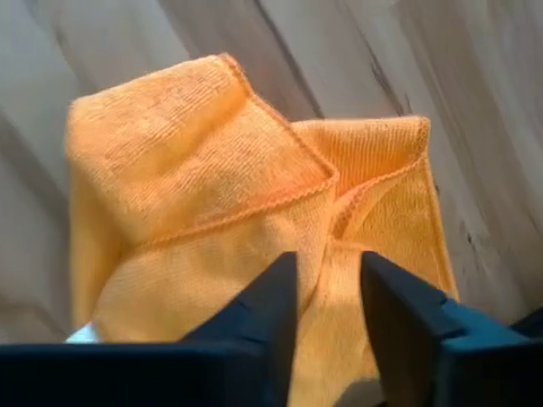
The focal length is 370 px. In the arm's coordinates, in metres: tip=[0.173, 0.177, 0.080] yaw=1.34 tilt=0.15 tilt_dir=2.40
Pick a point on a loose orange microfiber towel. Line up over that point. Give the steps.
Loose orange microfiber towel: at (248, 227)
Spot straight below the gripper: (312, 215)
Gap right in the picture ≈ -0.029 m
Gap up in the picture ≈ -0.004 m
Picture right, in the arm's axes = (cos(yaw), sin(yaw)) = (cos(1.34), sin(1.34)) = (0.229, 0.973)
Picture up, in the arm's axes = (-sin(yaw), cos(yaw)) = (-0.973, 0.229)
Move = gap right · picture right + gap up · picture up = -0.029 · (0.229, 0.973) + (-0.004) · (-0.973, 0.229) = (-0.003, -0.029) m
Goal = tip + move = (0.173, 0.177) + (-0.003, -0.029) = (0.170, 0.148) m
Distance to move = √((-0.003)² + (-0.029)²) = 0.029 m
Lined up already (within 0.02 m)? 0.029 ≥ 0.02, so no
